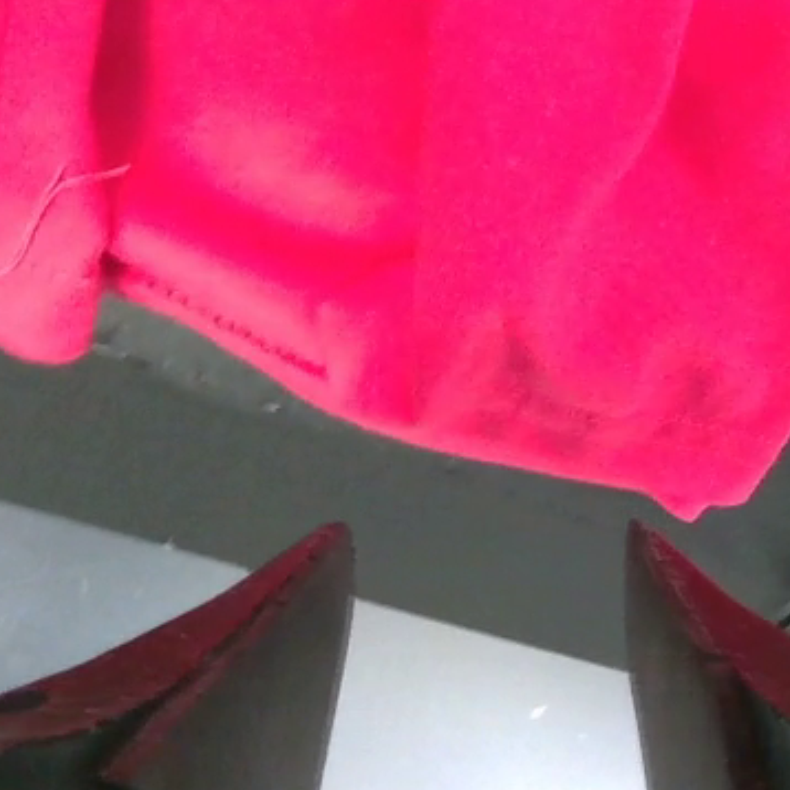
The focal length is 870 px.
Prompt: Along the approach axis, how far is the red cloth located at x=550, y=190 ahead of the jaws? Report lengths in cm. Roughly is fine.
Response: Still 4 centimeters.

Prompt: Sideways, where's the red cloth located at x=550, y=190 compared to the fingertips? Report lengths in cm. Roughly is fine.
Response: Maybe 1 centimeter right.

